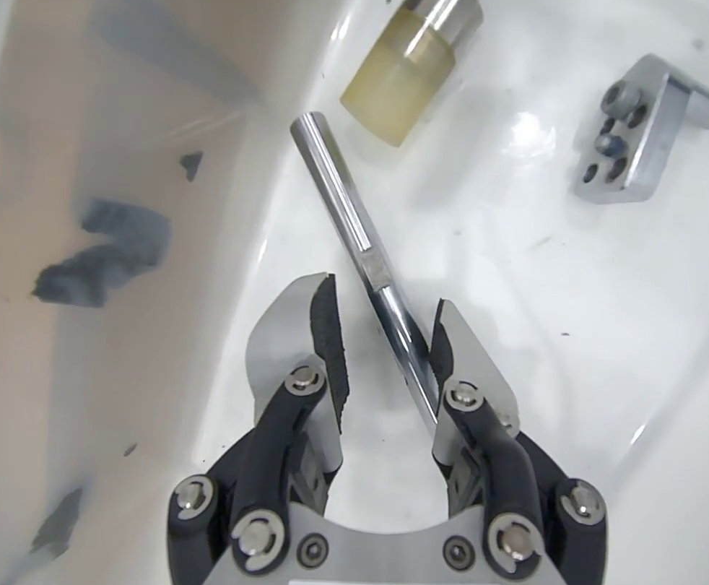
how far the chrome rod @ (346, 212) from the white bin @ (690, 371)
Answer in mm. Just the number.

141

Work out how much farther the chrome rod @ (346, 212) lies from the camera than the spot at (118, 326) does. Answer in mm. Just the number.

24

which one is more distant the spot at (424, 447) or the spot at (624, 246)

spot at (424, 447)

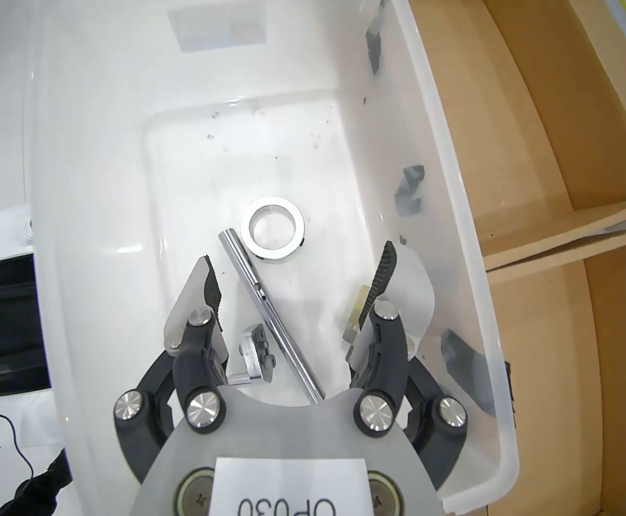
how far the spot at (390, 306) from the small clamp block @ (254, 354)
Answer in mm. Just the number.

125

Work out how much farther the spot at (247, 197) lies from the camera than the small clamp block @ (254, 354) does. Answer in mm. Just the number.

38

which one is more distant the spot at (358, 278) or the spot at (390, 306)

spot at (358, 278)

